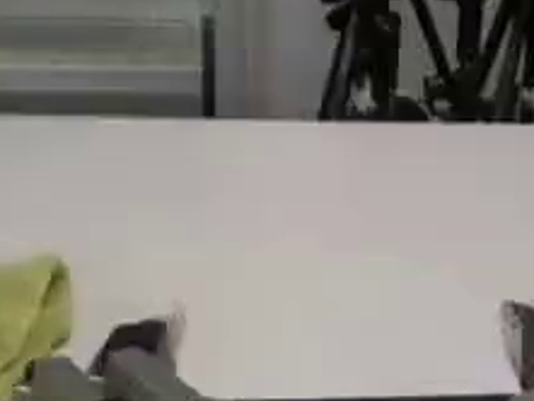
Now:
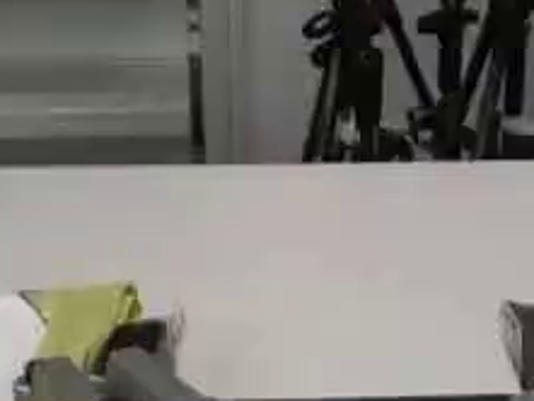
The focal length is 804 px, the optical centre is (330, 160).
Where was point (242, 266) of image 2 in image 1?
[251, 226]
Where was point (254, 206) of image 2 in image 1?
[266, 166]
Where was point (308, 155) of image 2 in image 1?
[322, 120]
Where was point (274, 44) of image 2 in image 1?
[290, 9]
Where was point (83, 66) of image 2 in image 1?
[96, 25]
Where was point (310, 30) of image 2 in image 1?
out of view
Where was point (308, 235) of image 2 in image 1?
[320, 196]
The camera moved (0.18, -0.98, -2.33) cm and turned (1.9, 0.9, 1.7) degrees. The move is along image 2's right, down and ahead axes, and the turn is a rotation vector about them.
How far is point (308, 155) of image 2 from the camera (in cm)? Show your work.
Match in image 1: (322, 120)
Lens distortion: small
With the camera's turn undone = (322, 120) rotated by (-1.9, -0.9, -1.7) degrees = (309, 147)
Parallax in y = 147 - 155 = -8 px, too small to triangulate
Depth: about 152.1 cm
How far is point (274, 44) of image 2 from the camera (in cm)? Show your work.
Match in image 1: (290, 9)
Lens distortion: small
With the camera's turn undone = (290, 9) rotated by (-1.9, -0.9, -1.7) degrees = (274, 38)
Parallax in y = 38 - 44 = -6 px, too small to triangulate
Depth: about 172.0 cm
